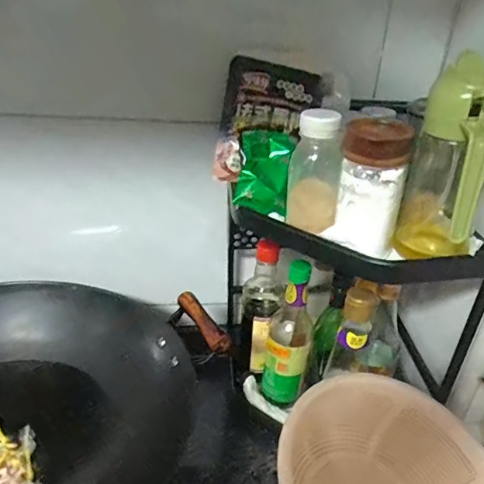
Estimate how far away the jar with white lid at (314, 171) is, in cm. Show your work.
Edge pixels: (322, 108), (306, 232)
True size ~ 12.8 cm
Apparent size = sqrt((322 - 306)**2 + (232 - 108)**2) = 125 px
Focal length ~ 470 px
Depth = focal length * true size / apparent size = 470 * 12.8 / 125 = 48.1 cm
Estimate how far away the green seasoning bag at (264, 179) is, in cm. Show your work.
Edge pixels: (270, 130), (257, 212)
True size ~ 9.6 cm
Apparent size = sqrt((270 - 257)**2 + (212 - 130)**2) = 83 px
Depth = focal length * true size / apparent size = 470 * 9.6 / 83 = 54.4 cm
